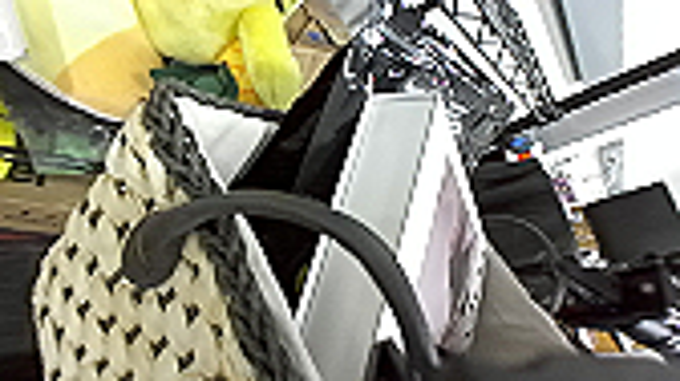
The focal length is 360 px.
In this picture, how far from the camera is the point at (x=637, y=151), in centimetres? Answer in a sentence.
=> Looking through the camera, the point at (x=637, y=151) is about 199.0 centimetres away.
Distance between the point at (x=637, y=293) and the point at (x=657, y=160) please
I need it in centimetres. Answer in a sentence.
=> The actual distance between the point at (x=637, y=293) and the point at (x=657, y=160) is close to 245.7 centimetres.
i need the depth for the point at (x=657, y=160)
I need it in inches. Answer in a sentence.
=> The range from the camera to the point at (x=657, y=160) is 84.8 inches.
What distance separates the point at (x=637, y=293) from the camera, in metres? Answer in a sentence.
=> Measured from the camera, the point at (x=637, y=293) is 0.352 metres away.
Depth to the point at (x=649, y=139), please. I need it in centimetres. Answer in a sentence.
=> The distance between the lens and the point at (x=649, y=139) is 182.1 centimetres.
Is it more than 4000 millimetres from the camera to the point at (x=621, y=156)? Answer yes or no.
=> No
